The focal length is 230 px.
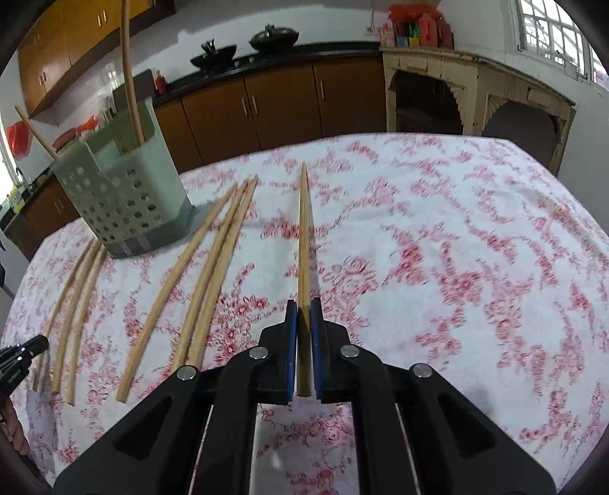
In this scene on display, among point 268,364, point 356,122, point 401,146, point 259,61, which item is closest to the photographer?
point 268,364

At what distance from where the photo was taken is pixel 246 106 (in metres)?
1.126

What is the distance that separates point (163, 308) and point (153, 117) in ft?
0.595

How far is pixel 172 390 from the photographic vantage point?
0.055 meters

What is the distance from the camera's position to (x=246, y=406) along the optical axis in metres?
0.055

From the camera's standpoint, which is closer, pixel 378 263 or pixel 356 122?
pixel 378 263

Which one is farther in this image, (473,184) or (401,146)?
(401,146)

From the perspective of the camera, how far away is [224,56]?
1.023 meters

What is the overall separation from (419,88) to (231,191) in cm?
145.8

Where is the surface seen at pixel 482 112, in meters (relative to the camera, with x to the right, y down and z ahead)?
(0.564, -0.427, 0.484)

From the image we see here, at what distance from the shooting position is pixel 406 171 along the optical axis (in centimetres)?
26.0

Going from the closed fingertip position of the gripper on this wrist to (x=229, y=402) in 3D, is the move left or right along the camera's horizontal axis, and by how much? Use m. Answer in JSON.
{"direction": "left", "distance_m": 0.023}

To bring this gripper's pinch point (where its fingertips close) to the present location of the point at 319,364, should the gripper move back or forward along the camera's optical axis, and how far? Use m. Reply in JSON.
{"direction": "back", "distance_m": 0.053}

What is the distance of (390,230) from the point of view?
7.63 inches

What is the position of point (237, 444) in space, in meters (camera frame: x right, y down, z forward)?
(-0.016, 0.048, 0.040)

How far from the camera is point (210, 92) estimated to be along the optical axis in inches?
40.43

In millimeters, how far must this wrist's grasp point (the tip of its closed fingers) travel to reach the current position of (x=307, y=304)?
7

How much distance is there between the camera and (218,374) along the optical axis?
7.1 cm

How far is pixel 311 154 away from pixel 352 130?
1.201m

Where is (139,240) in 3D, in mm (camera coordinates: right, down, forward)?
(-180, -8, 211)

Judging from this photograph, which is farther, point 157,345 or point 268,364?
point 157,345

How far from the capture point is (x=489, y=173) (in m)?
0.245

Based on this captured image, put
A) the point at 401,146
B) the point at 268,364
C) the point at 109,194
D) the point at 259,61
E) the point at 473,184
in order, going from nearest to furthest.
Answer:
the point at 268,364, the point at 109,194, the point at 473,184, the point at 401,146, the point at 259,61

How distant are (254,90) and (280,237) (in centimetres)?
124.0

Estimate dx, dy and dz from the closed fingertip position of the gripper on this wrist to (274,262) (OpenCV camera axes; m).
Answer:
(-0.025, -0.025, 0.058)

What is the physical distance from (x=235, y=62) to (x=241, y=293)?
157.5cm
